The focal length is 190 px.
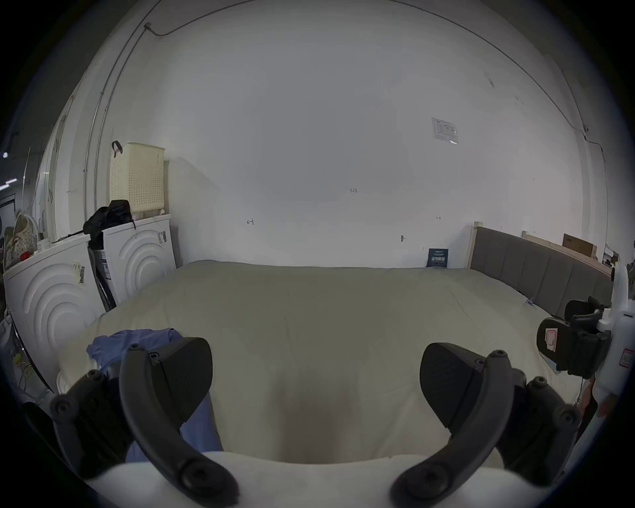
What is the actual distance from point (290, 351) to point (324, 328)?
142mm

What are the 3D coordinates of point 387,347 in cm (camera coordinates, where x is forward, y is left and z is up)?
(45.9, -19.3, -25.7)

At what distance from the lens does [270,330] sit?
1.732 ft

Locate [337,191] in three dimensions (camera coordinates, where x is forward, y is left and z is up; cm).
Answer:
(106.6, -11.6, 37.5)

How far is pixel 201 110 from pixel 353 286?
152.8cm

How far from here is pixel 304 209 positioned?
109.9cm

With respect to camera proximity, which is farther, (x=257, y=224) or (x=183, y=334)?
(x=257, y=224)

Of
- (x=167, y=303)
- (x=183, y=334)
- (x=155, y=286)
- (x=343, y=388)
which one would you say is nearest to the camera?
(x=343, y=388)

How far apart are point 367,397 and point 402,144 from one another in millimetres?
1268

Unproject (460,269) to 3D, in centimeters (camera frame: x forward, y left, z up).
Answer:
(104.5, -97.7, -10.1)

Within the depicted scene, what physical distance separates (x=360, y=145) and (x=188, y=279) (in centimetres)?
123.4

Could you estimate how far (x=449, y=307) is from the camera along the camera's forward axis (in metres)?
0.618

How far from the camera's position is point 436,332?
491mm

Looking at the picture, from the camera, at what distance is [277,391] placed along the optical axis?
0.327 metres

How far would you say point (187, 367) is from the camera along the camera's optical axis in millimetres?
62

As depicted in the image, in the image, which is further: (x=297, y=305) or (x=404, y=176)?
(x=404, y=176)

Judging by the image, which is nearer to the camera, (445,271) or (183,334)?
(183,334)

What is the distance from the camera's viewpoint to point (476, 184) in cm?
100.0

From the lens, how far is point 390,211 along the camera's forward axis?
1.091 m

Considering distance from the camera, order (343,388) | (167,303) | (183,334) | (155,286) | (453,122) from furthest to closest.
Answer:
(453,122) > (155,286) > (167,303) > (183,334) > (343,388)

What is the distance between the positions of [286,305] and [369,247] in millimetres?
689

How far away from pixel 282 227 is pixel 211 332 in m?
0.771

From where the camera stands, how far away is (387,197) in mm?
1069
